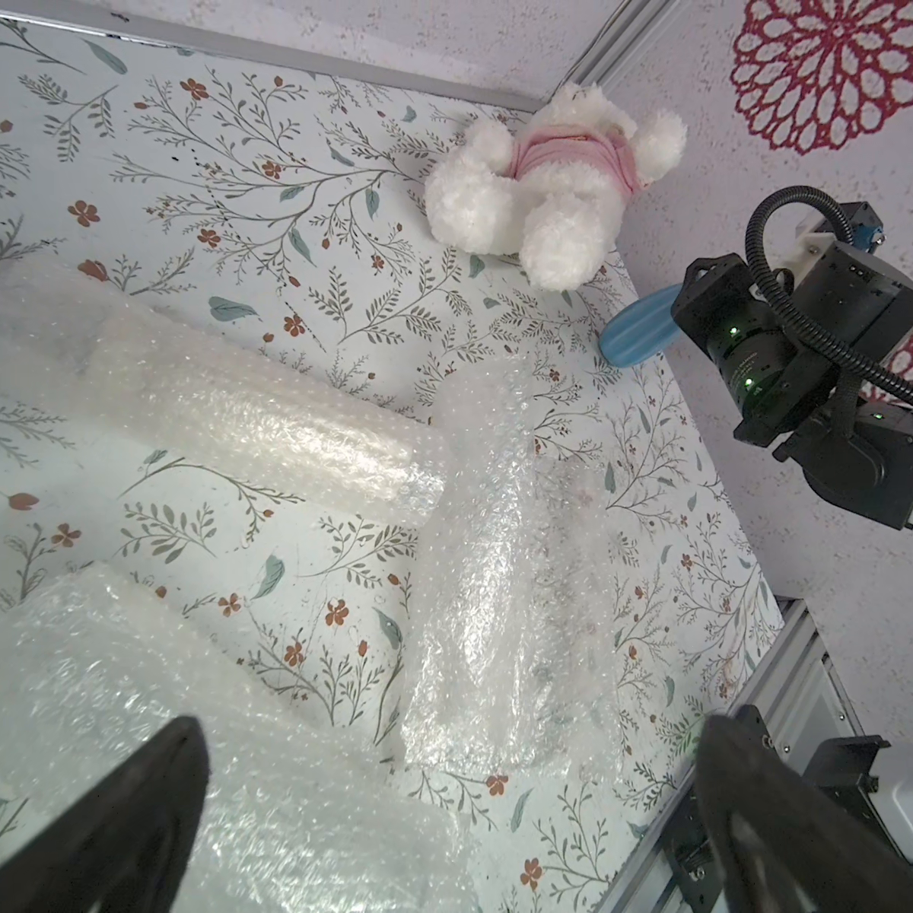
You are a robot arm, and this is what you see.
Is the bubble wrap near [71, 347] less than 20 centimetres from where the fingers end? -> No.
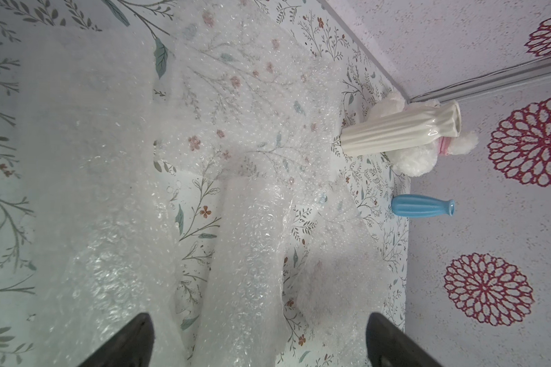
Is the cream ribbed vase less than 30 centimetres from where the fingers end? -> No.
